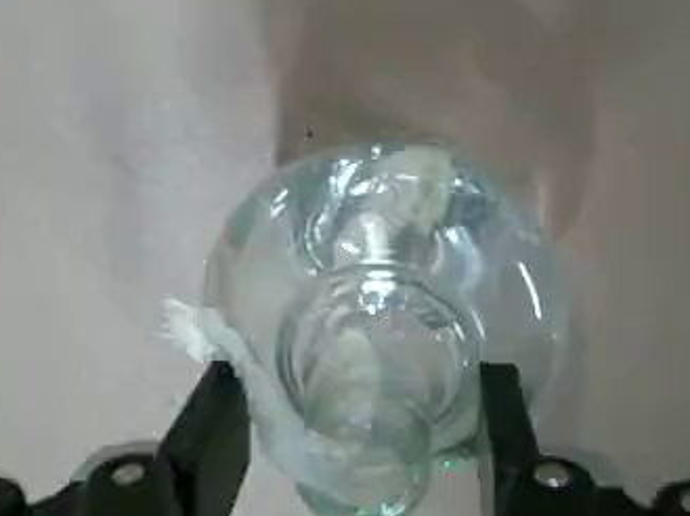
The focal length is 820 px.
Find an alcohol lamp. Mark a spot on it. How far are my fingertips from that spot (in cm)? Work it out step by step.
Where the fingertips would meet: pixel (365, 401), depth: about 15.6 cm
Alcohol lamp: pixel (378, 328), depth: about 15.8 cm
Ahead = object depth - fingertip depth = 15.8 - 15.6 = 0.2 cm
Right of the fingertips: about 0.2 cm
Down from the fingertips: about -1.4 cm
Distance = sqrt(ahead^2 + right^2 + down^2) = sqrt(0.2^2 + 0.2^2 + (-1.4)^2) = 1.4 cm
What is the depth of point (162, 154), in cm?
21.2
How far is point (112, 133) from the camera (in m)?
0.21
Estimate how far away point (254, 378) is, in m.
0.16
